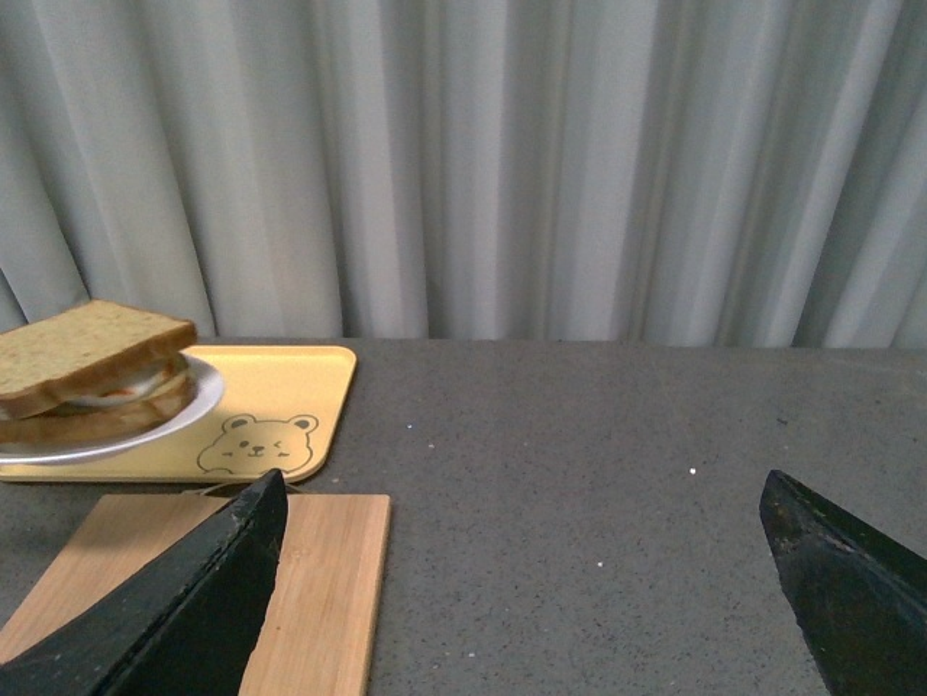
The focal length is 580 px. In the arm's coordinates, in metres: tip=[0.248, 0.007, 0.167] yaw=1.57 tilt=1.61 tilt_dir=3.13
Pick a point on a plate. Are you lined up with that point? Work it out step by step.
Plate: at (204, 393)
Spot straight below the gripper: below the image
Offset right in the image ≈ -0.207 m
Offset up in the image ≈ 0.292 m
Image right, in the arm's axes = (cos(yaw), sin(yaw)) = (cos(1.57), sin(1.57)) = (0.001, 1.000)
Image up, in the arm's axes = (-sin(yaw), cos(yaw)) = (-1.000, 0.001)
Move = offset right × image right + offset up × image up = -0.207 × (0.001, 1.000) + 0.292 × (-1.000, 0.001) = (-0.292, -0.207) m
Goal = tip + move = (0.248, 0.007) + (-0.292, -0.207) = (-0.044, -0.200) m
Length of the move = √((-0.292)² + (-0.207)²) = 0.358 m
Lined up (within 0.02 m)? 0.358 ≥ 0.02, so no
